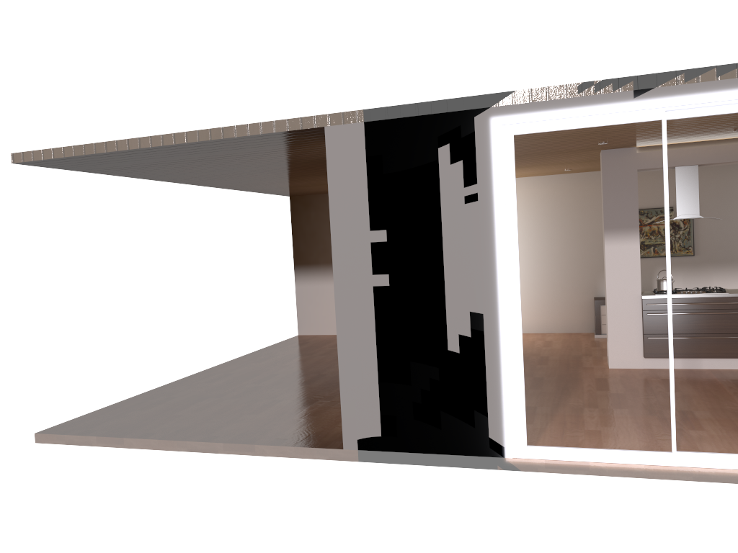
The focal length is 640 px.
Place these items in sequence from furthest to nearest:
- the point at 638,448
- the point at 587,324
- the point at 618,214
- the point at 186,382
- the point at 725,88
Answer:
1. the point at 587,324
2. the point at 186,382
3. the point at 618,214
4. the point at 638,448
5. the point at 725,88

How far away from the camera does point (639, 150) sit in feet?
25.3

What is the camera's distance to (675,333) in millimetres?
7625

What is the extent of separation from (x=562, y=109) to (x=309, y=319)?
840 centimetres

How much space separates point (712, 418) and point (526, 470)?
200 cm

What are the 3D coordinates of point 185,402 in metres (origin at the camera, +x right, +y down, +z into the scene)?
(-2.12, 1.46, 7.38)

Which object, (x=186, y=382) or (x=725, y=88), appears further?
(x=186, y=382)

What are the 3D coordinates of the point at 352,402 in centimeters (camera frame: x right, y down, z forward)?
(-14, 105, 534)

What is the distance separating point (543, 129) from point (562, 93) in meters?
0.28

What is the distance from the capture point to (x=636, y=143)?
24.2ft

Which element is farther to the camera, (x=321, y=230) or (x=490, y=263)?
(x=321, y=230)

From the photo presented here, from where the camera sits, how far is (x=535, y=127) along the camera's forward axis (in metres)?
4.76

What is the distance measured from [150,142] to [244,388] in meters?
3.43

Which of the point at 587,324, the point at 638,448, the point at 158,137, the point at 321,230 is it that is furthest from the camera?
the point at 321,230

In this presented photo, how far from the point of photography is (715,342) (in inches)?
295

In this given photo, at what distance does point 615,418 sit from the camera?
584 centimetres

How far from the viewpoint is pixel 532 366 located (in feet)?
27.4

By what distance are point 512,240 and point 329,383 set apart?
12.7 feet

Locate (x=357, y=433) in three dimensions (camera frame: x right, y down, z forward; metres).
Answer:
(-0.09, 1.32, 5.34)

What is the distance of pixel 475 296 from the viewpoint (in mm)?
4957

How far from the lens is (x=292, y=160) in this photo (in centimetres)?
718

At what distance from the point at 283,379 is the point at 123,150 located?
12.1ft

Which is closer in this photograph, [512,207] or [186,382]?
[512,207]
